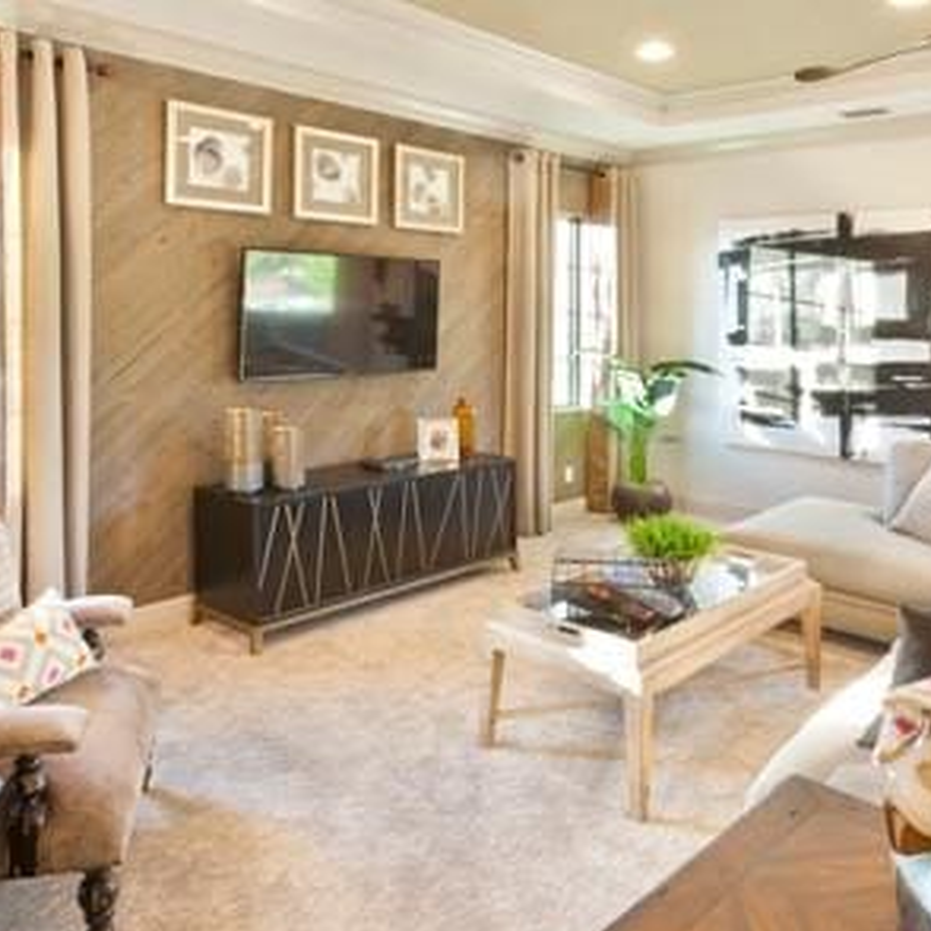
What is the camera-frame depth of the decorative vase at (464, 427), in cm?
550.8
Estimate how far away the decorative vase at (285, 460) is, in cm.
441.4
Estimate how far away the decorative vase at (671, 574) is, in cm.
325.2
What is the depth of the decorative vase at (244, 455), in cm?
433.2
